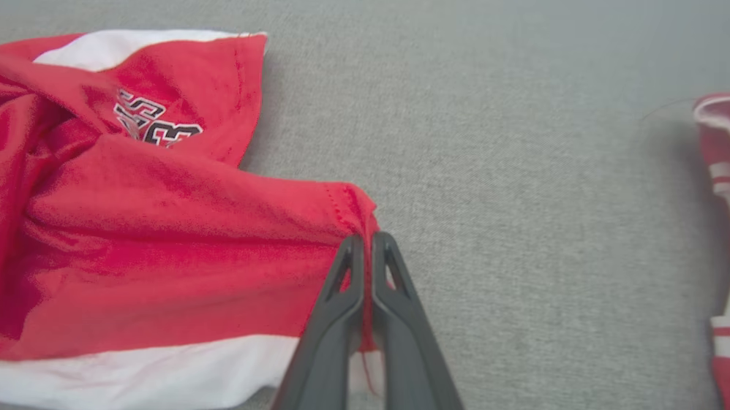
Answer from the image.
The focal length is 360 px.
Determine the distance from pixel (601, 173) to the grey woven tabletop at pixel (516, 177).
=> The Euclidean distance from pixel (601, 173) to the grey woven tabletop at pixel (516, 177) measures 44 millimetres.
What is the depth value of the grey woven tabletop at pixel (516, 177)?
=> Along the camera's viewing axis, the grey woven tabletop at pixel (516, 177) is 181 millimetres out.
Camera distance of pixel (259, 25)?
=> From the viewpoint of this photo, pixel (259, 25) is 246 millimetres away.
